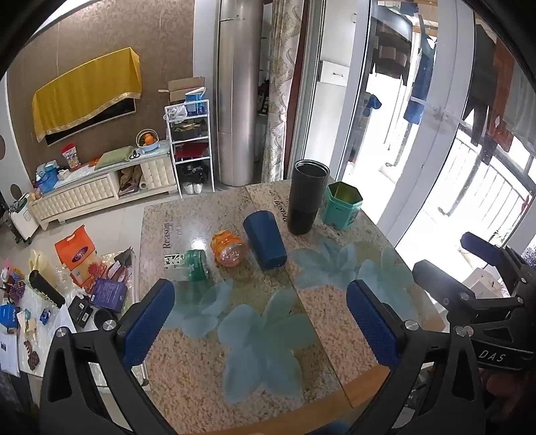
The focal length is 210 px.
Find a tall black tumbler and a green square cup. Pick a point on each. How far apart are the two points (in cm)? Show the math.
Tall black tumbler: at (306, 209), depth ≈ 43.5 cm
Green square cup: at (348, 204), depth ≈ 47.0 cm
Offset across the image ≈ 11.8 cm
Depth offset = 47.0 − 43.5 = 3.5 cm
Distance = √(offset across the image² + depth offset²) = √(11.8² + 3.5²) = 12.3 cm
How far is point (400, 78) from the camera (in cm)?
106.5
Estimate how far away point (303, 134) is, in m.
1.614
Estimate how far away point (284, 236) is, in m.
0.503
